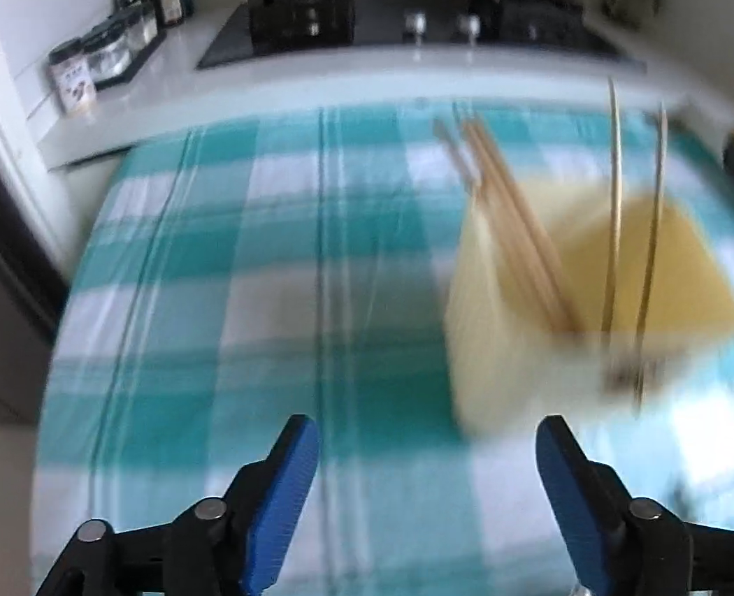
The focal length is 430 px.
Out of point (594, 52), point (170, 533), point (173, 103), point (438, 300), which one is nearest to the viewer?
point (170, 533)

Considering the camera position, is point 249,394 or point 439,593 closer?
point 439,593

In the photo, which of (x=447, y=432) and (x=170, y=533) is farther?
(x=447, y=432)

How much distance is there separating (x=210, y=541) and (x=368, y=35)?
701 mm

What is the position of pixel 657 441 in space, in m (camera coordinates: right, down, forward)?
(0.217, 0.109, 0.260)

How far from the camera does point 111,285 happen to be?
0.370 meters

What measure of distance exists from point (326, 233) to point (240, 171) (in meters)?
0.152

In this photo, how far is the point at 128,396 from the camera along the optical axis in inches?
11.81

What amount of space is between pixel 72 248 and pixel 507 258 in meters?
0.658

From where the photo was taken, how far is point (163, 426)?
0.285 metres

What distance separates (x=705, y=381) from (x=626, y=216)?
0.579 ft

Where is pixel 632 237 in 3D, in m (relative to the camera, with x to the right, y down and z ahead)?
(0.183, -0.044, 0.258)

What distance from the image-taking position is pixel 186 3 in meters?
0.754

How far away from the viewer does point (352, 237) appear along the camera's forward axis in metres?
0.395

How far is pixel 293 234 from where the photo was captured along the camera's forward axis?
398 mm

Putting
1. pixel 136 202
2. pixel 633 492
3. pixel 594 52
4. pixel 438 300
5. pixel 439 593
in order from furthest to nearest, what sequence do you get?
pixel 594 52, pixel 136 202, pixel 438 300, pixel 633 492, pixel 439 593

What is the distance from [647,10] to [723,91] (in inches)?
13.73

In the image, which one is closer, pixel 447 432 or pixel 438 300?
pixel 447 432

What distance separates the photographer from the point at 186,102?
0.492 meters

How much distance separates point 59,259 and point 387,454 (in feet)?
2.019

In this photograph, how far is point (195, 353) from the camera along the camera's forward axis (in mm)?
323

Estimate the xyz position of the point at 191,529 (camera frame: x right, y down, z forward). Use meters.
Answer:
(-0.034, 0.042, 0.067)

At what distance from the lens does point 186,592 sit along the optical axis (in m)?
0.051
